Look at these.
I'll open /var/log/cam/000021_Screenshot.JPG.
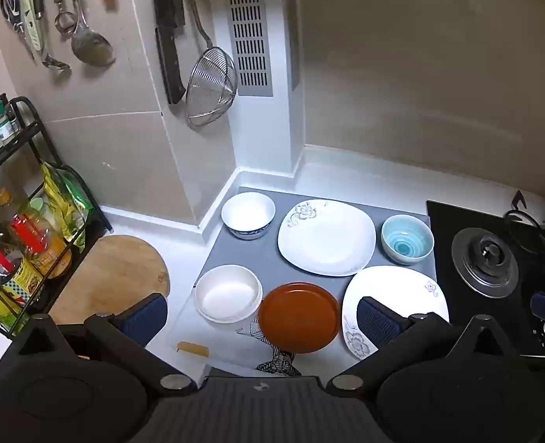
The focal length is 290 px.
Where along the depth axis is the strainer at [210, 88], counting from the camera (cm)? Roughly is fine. roughly 47 cm
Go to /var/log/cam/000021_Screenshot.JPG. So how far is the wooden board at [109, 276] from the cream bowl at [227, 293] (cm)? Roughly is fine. roughly 29 cm
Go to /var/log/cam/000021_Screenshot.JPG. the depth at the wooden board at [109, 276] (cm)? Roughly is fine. roughly 59 cm
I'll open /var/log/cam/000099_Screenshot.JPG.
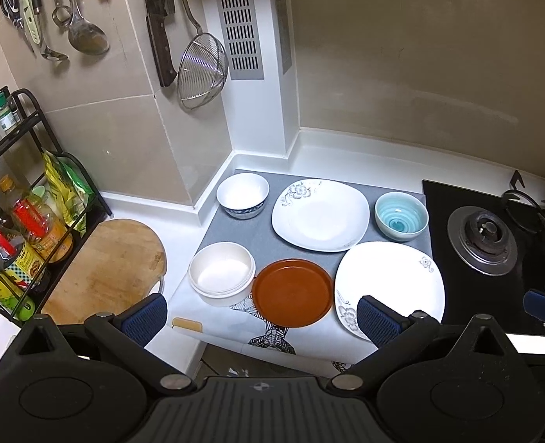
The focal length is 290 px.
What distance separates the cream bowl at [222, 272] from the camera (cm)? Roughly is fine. roughly 57 cm
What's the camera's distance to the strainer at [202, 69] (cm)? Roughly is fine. roughly 47 cm
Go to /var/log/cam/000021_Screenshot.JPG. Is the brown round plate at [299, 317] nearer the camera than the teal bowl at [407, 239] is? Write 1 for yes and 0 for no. 1
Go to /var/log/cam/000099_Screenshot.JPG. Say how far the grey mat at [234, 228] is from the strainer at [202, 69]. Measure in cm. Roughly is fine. roughly 35 cm
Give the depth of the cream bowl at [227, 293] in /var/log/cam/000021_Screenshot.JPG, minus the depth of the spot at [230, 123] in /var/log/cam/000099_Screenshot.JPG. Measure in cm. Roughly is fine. -15 cm
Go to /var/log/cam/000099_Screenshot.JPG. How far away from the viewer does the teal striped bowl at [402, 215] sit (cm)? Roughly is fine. roughly 63 cm
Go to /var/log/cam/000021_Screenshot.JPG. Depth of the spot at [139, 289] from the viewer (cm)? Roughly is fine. roughly 57 cm
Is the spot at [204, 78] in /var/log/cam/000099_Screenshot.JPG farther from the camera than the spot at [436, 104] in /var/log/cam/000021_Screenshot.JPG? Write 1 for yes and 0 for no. 0
